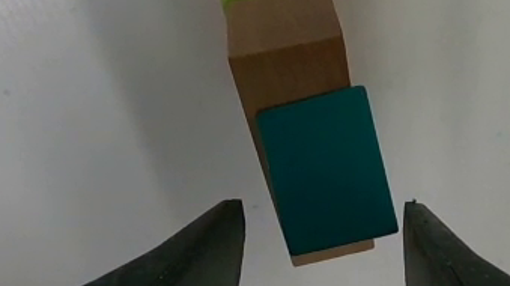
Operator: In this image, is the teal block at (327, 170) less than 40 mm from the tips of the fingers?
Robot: yes
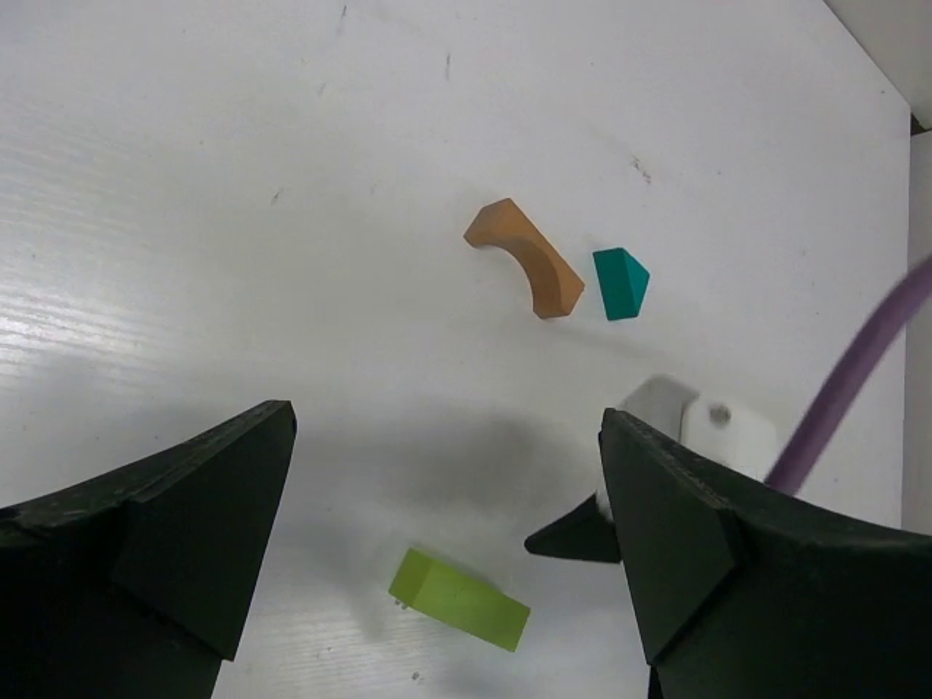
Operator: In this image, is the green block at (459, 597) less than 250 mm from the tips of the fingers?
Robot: yes
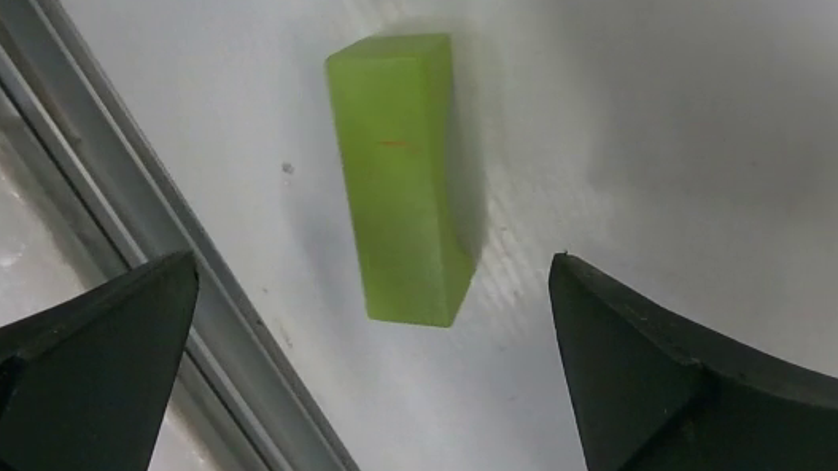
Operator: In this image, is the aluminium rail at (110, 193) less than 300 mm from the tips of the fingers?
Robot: yes
